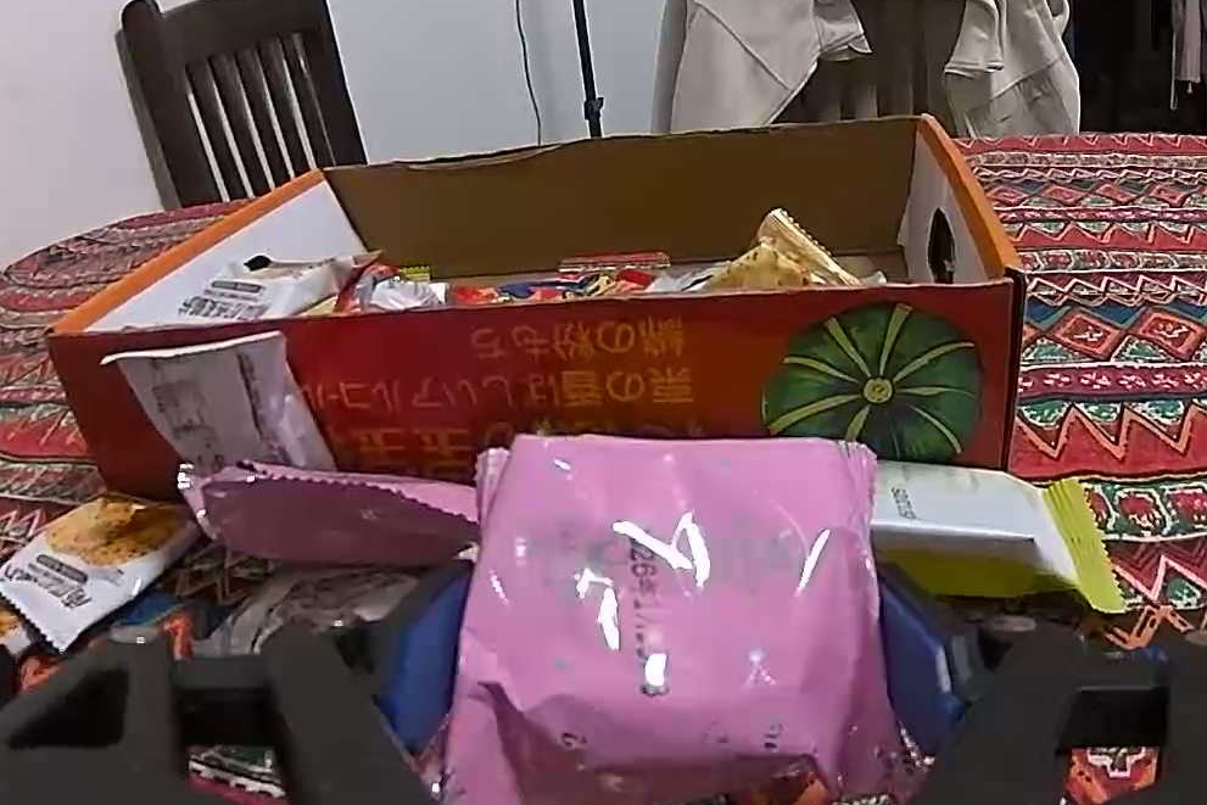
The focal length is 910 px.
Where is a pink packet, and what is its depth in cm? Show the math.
Pixel: (669, 621)
Edges: (463, 627), (878, 627)
Apparent size = 878 − 463 = 415 px
True size ≈ 5.6 cm
Distance from the camera = focal length × true size ÷ apparent size = 910 × 5.6 ÷ 415 = 12.3 cm
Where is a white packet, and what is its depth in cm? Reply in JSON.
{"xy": [107, 549], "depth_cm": 25.2}
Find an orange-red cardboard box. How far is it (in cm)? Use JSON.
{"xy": [905, 368], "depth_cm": 23.2}
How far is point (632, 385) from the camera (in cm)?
24.7
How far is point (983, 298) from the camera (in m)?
0.223
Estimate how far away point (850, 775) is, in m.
0.110
